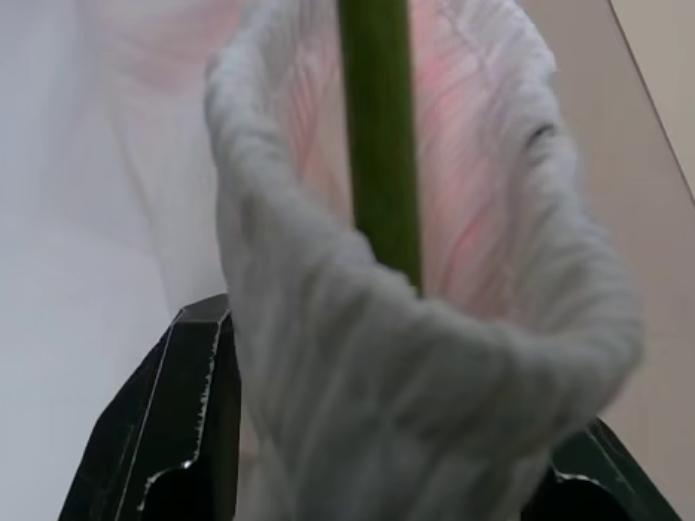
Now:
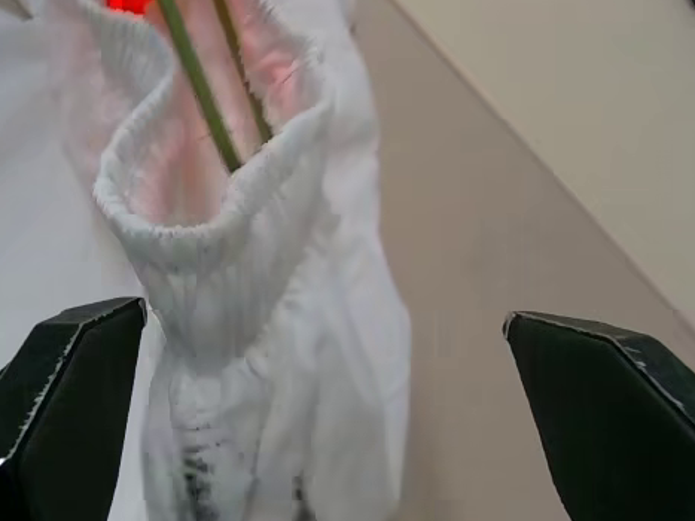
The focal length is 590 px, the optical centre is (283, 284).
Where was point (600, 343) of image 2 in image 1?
on the gripper
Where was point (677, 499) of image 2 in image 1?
on the gripper
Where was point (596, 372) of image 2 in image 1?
on the gripper
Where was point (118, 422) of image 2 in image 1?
on the gripper
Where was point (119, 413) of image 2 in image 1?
on the gripper
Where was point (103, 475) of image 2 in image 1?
on the gripper
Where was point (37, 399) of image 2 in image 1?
on the gripper
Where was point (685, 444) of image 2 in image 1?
on the gripper
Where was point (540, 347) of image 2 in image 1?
on the gripper
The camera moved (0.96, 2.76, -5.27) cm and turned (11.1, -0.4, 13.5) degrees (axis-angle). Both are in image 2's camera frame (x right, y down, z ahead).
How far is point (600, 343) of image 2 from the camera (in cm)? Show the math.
Same point in image 1: it moves with the camera, so can't triangulate
Depth by eye: about 7.7 cm
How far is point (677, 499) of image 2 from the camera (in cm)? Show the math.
Same point in image 1: it moves with the camera, so can't triangulate
Depth by eye: about 6.4 cm
